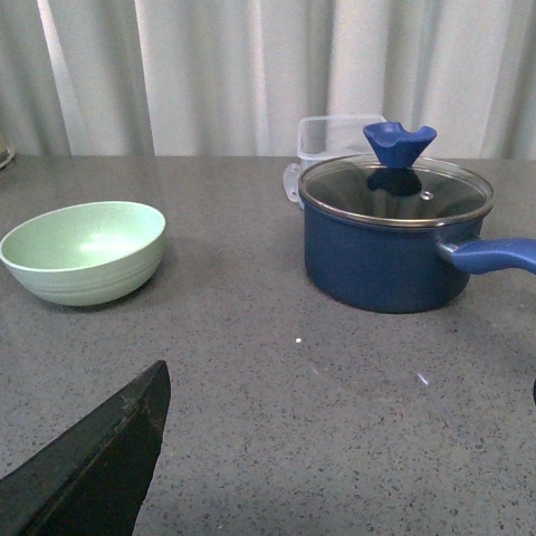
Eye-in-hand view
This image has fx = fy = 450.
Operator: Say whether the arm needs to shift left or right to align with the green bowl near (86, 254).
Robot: left
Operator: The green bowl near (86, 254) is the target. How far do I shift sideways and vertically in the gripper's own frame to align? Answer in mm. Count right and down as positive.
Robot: (-229, 135)
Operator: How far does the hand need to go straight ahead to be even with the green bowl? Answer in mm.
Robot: 315
